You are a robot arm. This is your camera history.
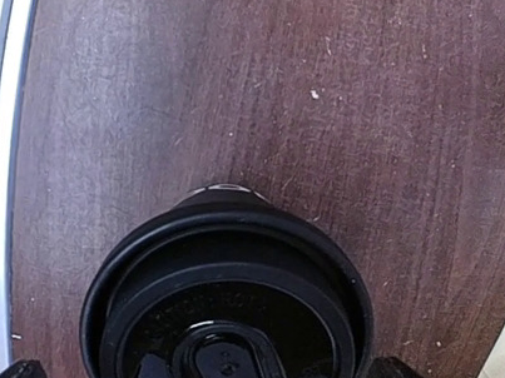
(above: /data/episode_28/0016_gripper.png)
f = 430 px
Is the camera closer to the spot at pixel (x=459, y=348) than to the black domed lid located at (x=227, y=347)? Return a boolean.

false

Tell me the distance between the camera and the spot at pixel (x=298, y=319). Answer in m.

0.106 metres

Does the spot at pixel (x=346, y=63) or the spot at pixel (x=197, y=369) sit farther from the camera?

the spot at pixel (x=346, y=63)

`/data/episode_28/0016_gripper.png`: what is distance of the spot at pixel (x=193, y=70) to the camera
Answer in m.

0.206 metres

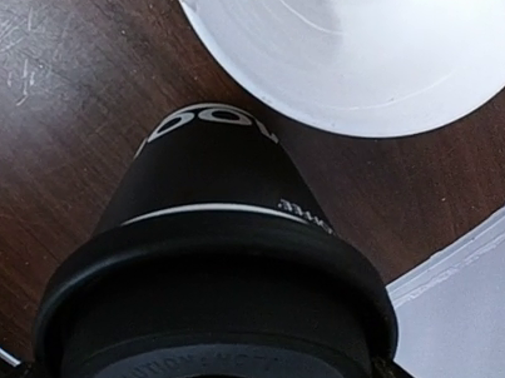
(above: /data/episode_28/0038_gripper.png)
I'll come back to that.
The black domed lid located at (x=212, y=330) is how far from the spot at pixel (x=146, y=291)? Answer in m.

0.015 metres

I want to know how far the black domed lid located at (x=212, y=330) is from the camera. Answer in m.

0.068 metres

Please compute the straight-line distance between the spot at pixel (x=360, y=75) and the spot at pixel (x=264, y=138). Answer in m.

0.042 metres

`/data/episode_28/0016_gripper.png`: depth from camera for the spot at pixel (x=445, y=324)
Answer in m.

0.251 metres

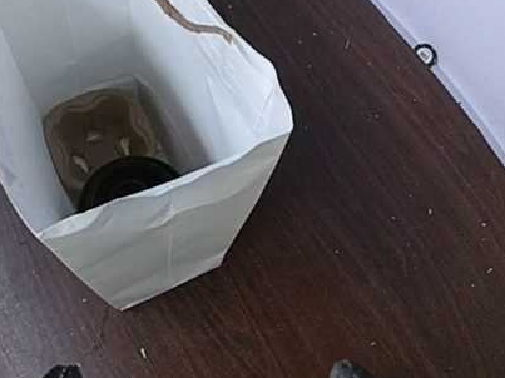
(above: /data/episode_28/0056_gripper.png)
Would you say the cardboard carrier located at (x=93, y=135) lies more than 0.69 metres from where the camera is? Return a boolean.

false

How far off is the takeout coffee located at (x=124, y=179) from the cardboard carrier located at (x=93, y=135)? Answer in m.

0.161 metres

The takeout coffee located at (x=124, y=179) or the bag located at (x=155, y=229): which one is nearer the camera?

the bag

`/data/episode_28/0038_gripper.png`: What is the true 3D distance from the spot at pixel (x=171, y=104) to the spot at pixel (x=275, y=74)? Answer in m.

0.075 metres

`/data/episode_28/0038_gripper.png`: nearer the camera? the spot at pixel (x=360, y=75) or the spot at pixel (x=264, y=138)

the spot at pixel (x=360, y=75)

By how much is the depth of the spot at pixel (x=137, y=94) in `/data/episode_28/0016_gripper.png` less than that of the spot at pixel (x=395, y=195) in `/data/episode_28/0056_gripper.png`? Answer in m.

0.279 metres

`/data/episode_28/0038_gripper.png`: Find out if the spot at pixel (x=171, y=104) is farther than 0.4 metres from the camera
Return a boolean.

false

